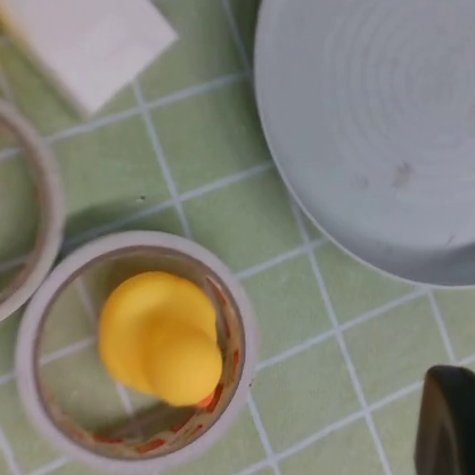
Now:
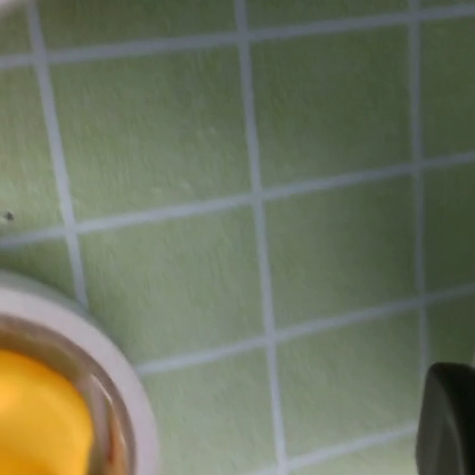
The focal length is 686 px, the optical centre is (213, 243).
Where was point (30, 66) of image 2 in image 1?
[139, 113]
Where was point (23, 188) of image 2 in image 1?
[146, 181]
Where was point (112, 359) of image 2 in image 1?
[214, 265]
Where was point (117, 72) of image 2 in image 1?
[185, 106]
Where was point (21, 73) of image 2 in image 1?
[134, 118]
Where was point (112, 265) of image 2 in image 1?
[203, 217]
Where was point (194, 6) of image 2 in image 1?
[219, 61]
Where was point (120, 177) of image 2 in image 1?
[197, 164]
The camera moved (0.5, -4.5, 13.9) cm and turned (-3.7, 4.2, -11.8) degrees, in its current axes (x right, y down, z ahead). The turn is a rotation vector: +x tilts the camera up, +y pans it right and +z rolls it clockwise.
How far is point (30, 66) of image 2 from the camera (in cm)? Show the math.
Same point in image 1: (139, 113)
Lens distortion: small
With the camera's turn undone = (139, 113) rotated by (3.7, -4.2, 11.8) degrees = (120, 47)
Disparity in x = 120 - 30 = 90 px
Pixels from centre = 120 - 213 = -93 px
Depth = (focal length × move right - pixels from centre × move ahead) / disparity = (686 × 0.5 - (-93) × 13.9) / 90 = (343 - (-1292.7)) / 90 = 1635.7 / 90 = 18.2 cm
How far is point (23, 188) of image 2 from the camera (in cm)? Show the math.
Same point in image 1: (146, 181)
Lens distortion: small
With the camera's turn undone = (146, 181) rotated by (3.7, -4.2, 11.8) degrees = (113, 118)
Disparity in x = 113 - 23 = 90 px
Pixels from centre = 113 - 213 = -100 px
Depth = (focal length × move right - pixels from centre × move ahead) / disparity = (686 × 0.5 - (-100) × 13.9) / 90 = (343 - (-1390)) / 90 = 1733 / 90 = 19.3 cm
